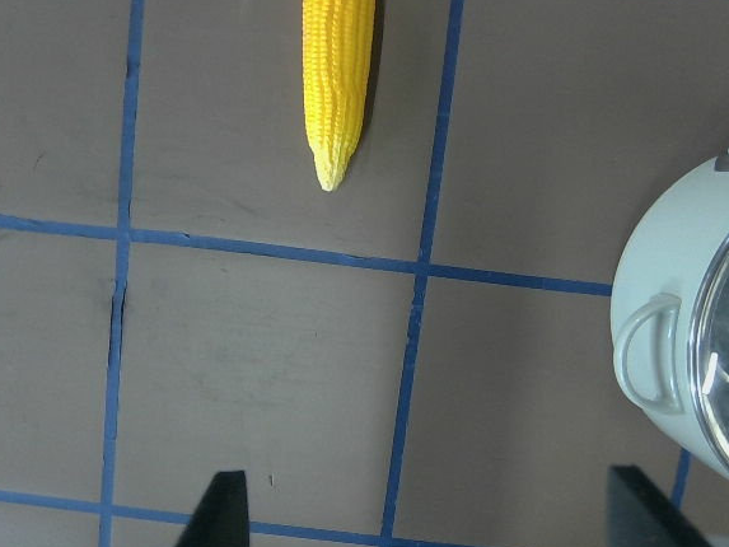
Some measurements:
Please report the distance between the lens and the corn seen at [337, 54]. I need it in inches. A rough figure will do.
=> 16 inches from the camera.
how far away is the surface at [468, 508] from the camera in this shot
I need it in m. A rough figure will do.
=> About 0.50 meters.
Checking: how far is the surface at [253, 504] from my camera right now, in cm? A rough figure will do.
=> Approximately 50 centimeters.
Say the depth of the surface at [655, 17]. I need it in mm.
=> About 436 millimeters from the camera.
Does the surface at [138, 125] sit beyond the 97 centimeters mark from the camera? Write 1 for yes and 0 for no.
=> 0
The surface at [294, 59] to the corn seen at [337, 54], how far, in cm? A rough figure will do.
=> Around 6 centimeters, point to point.
